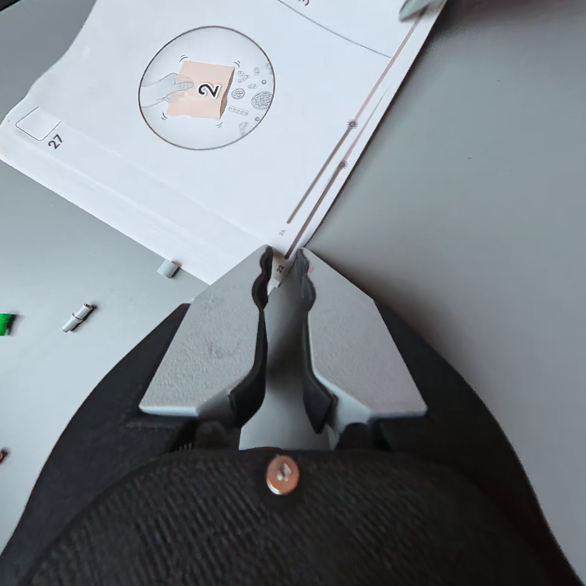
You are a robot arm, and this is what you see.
Q1. What depth does the camera see pixel (x=19, y=315) at in centimeters?
A1. Its depth is about 14.6 centimetres.

Q2. Looking at this photo, what's the depth of pixel (x=421, y=580) in centimeters?
A2. Close to 4.2 centimetres.

Q3. Which is nearer to the camera, would you say: pixel (x=124, y=240) or pixel (x=271, y=561)?
A3. Pixel (x=271, y=561) sits closer.

